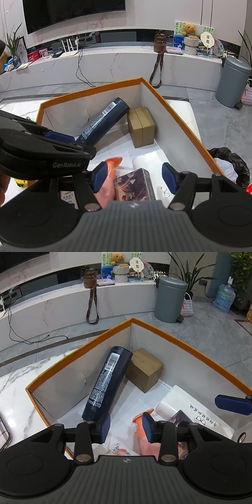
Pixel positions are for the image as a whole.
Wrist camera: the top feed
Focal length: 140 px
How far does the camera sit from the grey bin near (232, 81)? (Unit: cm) around 87.0 cm
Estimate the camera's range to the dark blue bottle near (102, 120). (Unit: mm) around 273 mm
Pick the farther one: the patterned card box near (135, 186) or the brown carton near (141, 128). the brown carton
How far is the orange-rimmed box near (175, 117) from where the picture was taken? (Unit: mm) around 201 mm
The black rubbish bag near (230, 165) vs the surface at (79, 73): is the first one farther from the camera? nope
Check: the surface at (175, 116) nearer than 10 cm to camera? nope
